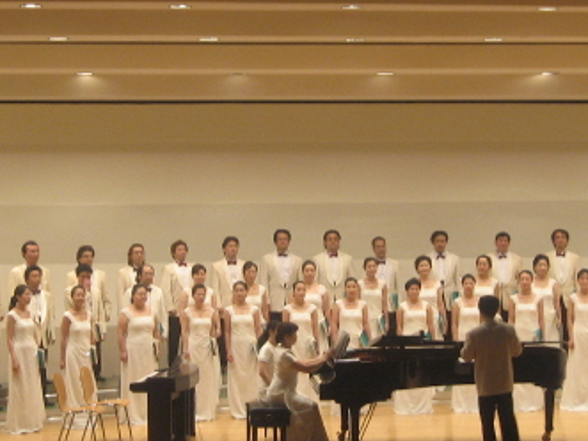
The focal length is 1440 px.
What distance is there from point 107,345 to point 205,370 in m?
2.38

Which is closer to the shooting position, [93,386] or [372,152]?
[93,386]

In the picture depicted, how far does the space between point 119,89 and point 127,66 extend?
1436 millimetres

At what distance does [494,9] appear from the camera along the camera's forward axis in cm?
1216

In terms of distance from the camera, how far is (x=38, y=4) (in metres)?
11.3

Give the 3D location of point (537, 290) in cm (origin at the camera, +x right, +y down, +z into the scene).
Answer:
(241, 69, 1430)

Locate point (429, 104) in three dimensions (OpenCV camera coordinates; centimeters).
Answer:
(154, -133, 1637)

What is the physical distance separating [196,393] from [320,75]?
145 inches

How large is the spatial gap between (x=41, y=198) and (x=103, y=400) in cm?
360

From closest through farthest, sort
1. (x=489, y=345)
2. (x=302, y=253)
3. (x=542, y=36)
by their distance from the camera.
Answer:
(x=489, y=345) → (x=542, y=36) → (x=302, y=253)

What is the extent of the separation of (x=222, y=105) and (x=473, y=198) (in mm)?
3034

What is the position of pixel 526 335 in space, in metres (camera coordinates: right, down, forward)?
(2.29, 1.13, 14.22)

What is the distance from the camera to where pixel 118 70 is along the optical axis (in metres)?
13.9

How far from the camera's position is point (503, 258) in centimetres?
1517

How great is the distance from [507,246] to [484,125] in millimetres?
2028

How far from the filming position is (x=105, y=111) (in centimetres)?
1595

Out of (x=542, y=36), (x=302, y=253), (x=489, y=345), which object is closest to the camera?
(x=489, y=345)

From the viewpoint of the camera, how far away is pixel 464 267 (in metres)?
16.2

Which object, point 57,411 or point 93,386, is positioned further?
point 57,411

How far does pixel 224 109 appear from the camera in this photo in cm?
1610

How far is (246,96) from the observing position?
15.3 m

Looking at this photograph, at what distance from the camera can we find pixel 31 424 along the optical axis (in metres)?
13.2

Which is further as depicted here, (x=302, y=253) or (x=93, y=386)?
(x=302, y=253)
